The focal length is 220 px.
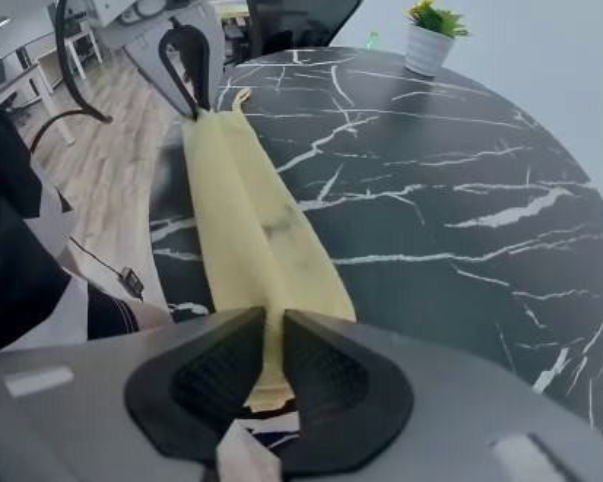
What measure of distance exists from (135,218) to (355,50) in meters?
1.184

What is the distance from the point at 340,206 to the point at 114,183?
146.9 centimetres

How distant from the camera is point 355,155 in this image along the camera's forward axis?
0.676ft

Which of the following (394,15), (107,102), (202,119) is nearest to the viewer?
(202,119)

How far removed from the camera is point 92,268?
31.10 inches

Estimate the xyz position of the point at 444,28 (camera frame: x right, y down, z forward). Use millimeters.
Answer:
(303, -400, 276)

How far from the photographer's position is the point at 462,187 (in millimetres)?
197

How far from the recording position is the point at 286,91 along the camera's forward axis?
271 mm

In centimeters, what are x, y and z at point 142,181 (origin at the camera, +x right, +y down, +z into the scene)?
(-92.6, -31.9, 105.4)

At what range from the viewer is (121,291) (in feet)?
2.535

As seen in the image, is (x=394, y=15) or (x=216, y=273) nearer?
(x=216, y=273)

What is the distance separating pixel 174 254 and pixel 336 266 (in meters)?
0.111

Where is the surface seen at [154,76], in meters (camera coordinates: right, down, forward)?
(-0.133, -0.146, 0.138)

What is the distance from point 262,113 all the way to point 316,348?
0.831 ft

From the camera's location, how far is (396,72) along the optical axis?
358 mm

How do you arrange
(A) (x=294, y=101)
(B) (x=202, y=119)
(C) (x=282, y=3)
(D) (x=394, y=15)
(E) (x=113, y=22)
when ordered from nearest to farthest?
(E) (x=113, y=22) → (B) (x=202, y=119) → (A) (x=294, y=101) → (C) (x=282, y=3) → (D) (x=394, y=15)

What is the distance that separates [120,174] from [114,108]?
116.3 cm

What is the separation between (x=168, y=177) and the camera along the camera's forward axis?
0.174 metres

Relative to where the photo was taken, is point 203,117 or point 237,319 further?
point 203,117

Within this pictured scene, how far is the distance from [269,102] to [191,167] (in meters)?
0.154

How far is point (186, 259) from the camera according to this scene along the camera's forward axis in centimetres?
13.9

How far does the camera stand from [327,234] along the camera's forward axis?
0.159 metres

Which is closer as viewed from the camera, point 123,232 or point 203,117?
point 203,117
